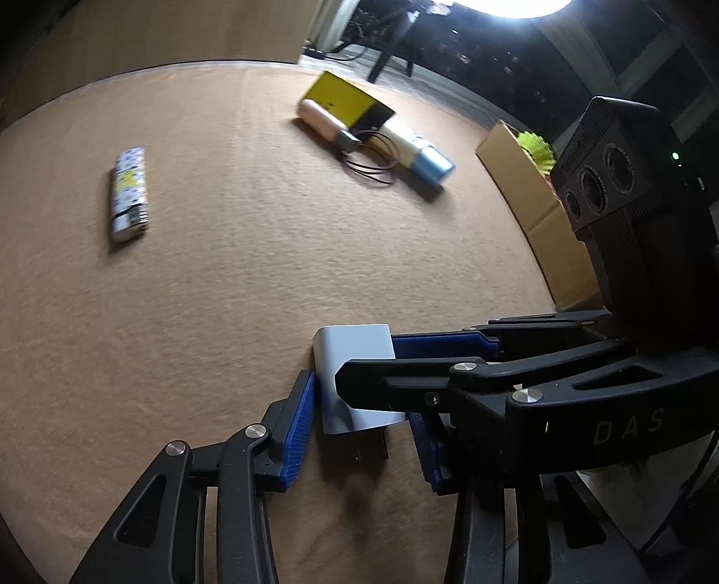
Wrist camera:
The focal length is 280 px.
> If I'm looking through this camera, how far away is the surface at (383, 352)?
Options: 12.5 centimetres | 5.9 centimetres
12.5 centimetres
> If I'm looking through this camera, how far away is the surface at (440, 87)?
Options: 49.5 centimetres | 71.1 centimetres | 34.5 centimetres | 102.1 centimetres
49.5 centimetres
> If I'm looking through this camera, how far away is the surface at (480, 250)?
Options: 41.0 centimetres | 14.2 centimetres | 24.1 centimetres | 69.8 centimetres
24.1 centimetres
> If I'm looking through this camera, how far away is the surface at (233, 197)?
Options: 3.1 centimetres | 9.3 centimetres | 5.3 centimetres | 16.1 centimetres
16.1 centimetres
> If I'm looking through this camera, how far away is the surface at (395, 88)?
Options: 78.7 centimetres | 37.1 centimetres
37.1 centimetres
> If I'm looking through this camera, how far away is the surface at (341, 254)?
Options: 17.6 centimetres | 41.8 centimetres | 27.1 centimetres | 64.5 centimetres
17.6 centimetres
